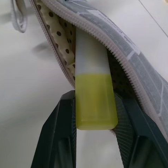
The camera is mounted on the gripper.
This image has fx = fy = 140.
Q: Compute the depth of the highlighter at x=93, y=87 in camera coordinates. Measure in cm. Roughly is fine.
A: About 9 centimeters.
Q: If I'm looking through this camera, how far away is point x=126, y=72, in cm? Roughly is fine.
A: About 8 centimeters.
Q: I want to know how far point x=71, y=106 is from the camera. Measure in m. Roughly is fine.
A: Depth: 0.07 meters.
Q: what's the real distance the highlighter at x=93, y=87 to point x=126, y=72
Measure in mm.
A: 22 millimeters
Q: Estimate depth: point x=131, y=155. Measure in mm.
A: 64 millimeters.
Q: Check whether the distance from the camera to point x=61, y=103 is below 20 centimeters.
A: yes
